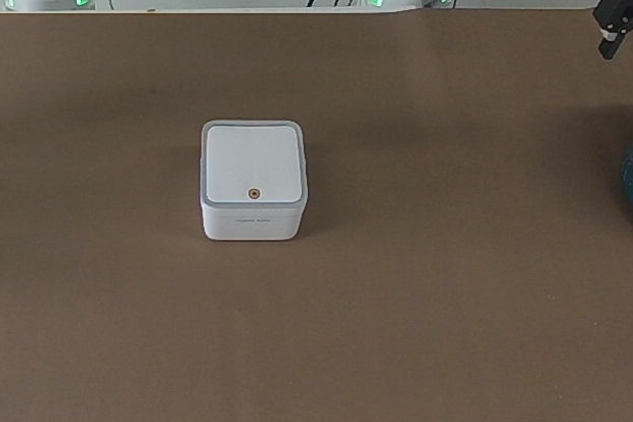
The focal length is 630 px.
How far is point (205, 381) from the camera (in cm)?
83.6
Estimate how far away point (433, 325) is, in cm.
88.6
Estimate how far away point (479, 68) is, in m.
1.17
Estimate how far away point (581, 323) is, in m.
0.89
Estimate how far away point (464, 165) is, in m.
1.04
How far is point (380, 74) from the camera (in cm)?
116.6
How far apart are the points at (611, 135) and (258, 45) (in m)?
0.64
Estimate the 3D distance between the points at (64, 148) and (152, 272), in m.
0.27
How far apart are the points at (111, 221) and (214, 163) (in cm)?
20.2
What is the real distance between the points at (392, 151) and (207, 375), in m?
0.48
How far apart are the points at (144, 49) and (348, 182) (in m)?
0.46
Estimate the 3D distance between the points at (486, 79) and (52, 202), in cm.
79.2
